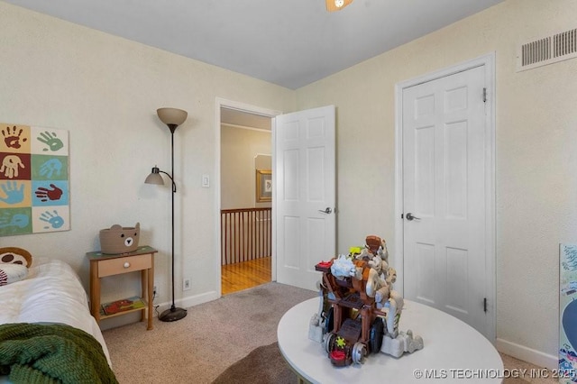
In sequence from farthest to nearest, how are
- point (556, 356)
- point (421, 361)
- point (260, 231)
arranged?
point (260, 231)
point (556, 356)
point (421, 361)

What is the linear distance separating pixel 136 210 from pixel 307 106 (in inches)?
88.8

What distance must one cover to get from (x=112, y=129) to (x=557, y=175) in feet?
10.7

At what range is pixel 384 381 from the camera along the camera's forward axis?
1.01 meters

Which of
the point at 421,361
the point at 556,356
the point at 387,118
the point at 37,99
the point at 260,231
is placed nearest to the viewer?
the point at 421,361

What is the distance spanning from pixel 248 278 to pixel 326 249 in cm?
128

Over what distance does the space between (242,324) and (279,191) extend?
5.36ft

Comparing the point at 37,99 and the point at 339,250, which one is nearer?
the point at 37,99

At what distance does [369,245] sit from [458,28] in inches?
78.2

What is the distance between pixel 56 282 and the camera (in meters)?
1.51

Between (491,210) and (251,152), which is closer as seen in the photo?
(491,210)

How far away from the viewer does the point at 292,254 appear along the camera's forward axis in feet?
11.5

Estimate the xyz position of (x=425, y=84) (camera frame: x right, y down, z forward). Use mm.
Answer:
(1172, -918, 2473)

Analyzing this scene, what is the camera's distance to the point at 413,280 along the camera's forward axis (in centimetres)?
257

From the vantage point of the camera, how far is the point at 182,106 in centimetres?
285

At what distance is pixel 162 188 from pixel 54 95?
107 cm

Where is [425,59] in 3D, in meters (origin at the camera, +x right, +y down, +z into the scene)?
(1.17, -1.13, 2.48)

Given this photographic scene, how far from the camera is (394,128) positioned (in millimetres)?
2689

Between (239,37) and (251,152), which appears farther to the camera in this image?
(251,152)

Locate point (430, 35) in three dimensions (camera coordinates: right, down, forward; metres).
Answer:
(1.19, -1.31, 2.43)

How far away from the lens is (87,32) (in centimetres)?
234

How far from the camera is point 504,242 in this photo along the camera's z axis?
204 centimetres

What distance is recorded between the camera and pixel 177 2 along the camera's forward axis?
79.9 inches
